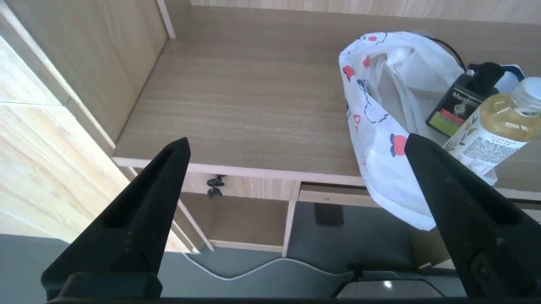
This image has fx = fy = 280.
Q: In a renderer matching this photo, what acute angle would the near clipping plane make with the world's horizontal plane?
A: Around 34°.
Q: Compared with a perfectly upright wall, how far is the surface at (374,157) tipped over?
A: Around 24°.
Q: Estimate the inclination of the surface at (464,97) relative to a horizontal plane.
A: Around 85°.
